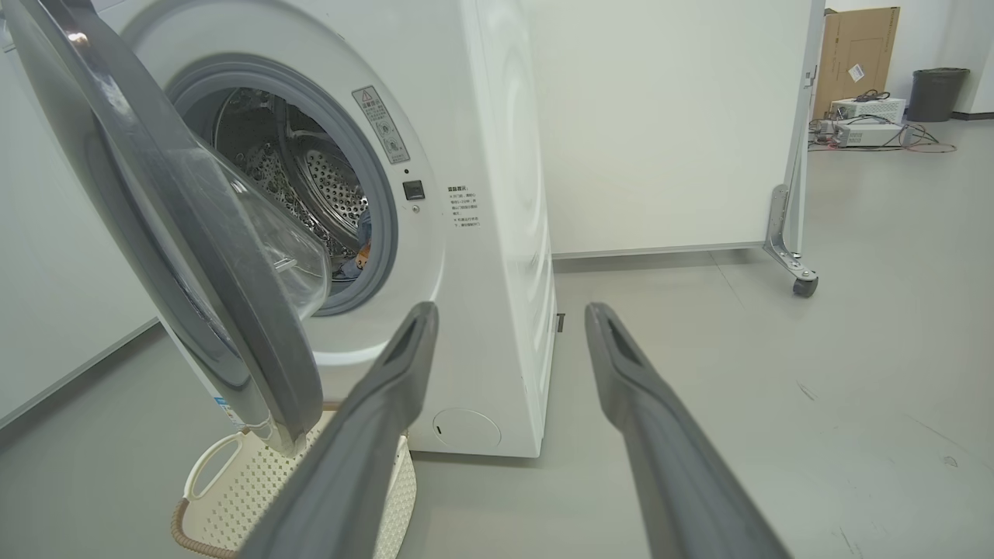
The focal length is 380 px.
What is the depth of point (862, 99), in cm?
207.6
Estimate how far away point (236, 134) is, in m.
0.591
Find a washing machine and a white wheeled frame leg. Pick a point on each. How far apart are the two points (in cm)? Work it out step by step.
Washing machine: at (350, 102), depth: about 39.2 cm
White wheeled frame leg: at (805, 278), depth: about 87.4 cm
Offset across the image: about 88.5 cm
Depth offset = 87.4 - 39.2 = 48.2 cm
Straight-line distance = sqrt(offset across the image^2 + depth offset^2) = sqrt(88.5^2 + 48.2^2) = 100.8 cm
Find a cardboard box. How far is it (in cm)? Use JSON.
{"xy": [857, 45], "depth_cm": 202.9}
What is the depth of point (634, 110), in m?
0.875
